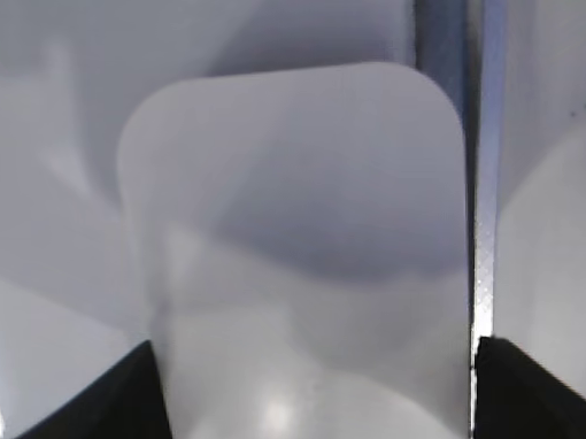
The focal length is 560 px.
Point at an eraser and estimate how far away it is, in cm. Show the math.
Location: (303, 220)
Opposite edges: (153, 315), (467, 305)
Span in pixels = sqrt((467 - 153)**2 + (315 - 305)**2) = 314 px
Physical span ~ 6.2 cm
Distance from the camera = focal length * physical span / span in pixels = 560 * 6.2 / 314 = 11.1 cm
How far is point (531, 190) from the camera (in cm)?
14.5
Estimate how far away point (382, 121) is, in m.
0.10
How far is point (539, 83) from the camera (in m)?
0.14
